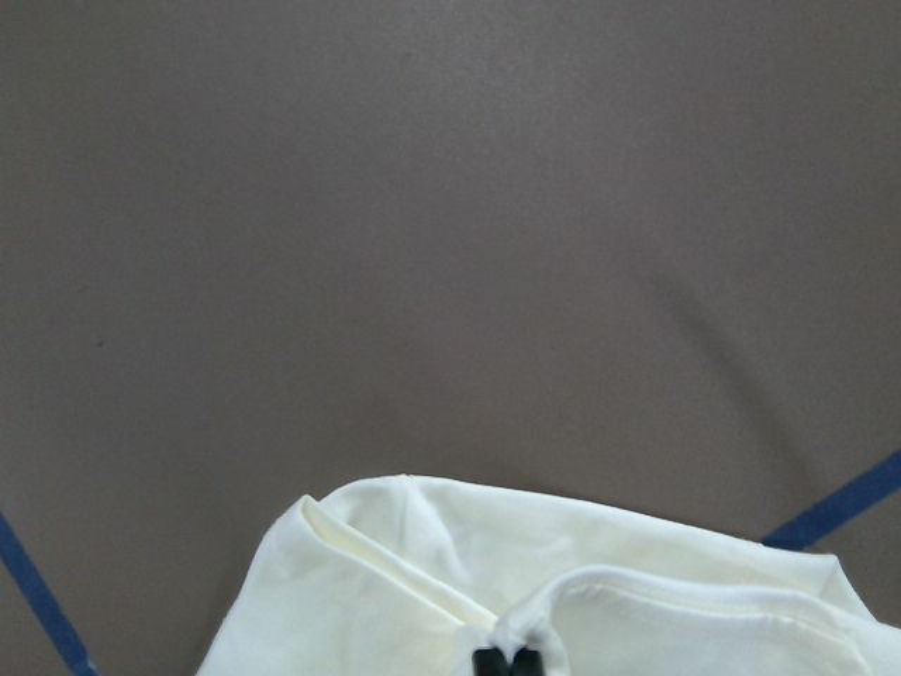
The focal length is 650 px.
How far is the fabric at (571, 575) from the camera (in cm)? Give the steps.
True size ≈ 18.8 cm
Edges: (248, 575), (843, 575)
Size in pixels = 843 − 248 = 595 px
Distance = focal length × true size ÷ size in pixels = 650 × 18.8 ÷ 595 = 20.5 cm
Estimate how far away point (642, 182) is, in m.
0.214
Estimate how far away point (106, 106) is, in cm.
24.2
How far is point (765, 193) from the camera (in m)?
0.209
